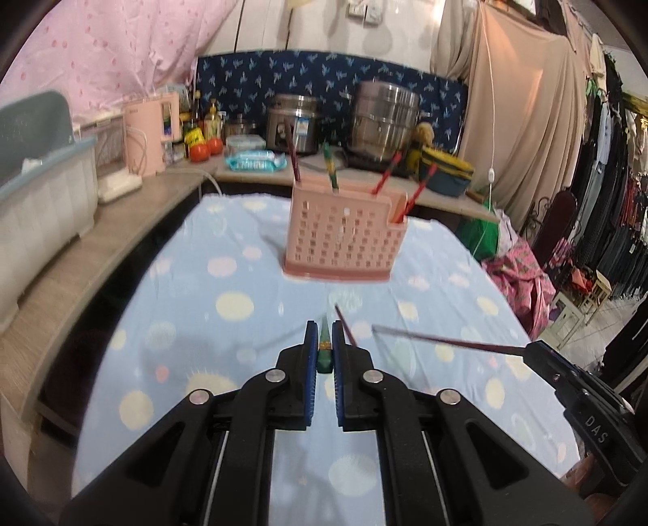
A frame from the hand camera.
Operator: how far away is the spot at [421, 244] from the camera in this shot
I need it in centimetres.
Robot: 55.9cm.
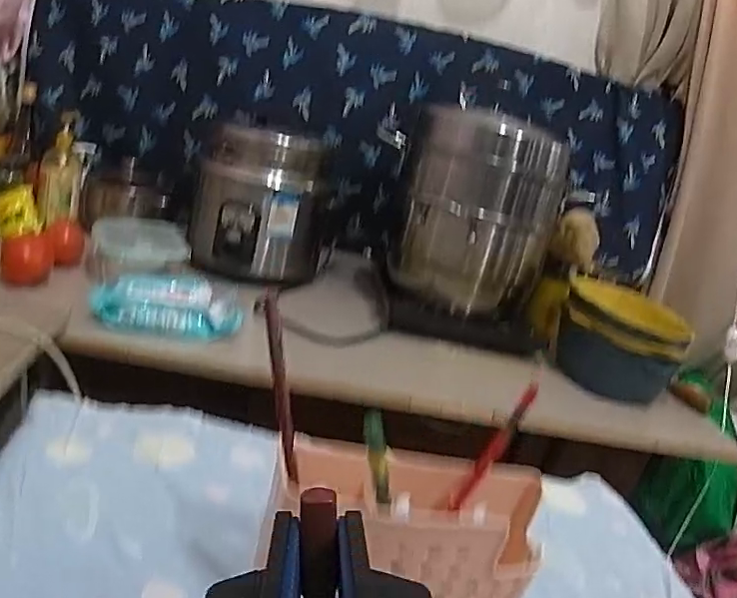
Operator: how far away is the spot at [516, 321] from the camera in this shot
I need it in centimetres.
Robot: 104.4cm.
